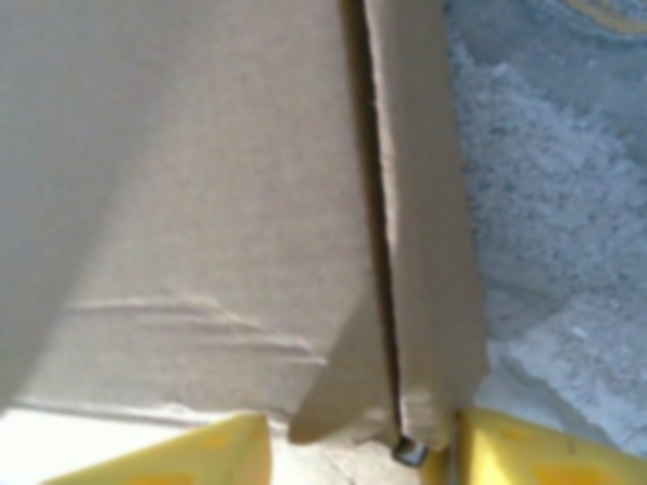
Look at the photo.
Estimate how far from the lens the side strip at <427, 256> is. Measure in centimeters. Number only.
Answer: 8.8
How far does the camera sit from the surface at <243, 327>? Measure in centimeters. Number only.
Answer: 10.8
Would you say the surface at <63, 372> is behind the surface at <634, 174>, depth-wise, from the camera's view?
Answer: Yep.
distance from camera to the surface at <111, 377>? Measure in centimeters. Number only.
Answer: 13.0
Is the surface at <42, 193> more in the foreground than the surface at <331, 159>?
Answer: Nope.
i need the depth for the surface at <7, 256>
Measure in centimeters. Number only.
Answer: 14.6
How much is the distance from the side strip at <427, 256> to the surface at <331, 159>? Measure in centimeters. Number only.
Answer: 2.5
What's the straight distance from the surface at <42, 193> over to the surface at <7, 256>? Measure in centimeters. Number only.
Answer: 2.4
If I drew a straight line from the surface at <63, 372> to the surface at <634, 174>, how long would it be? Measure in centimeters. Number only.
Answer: 14.5
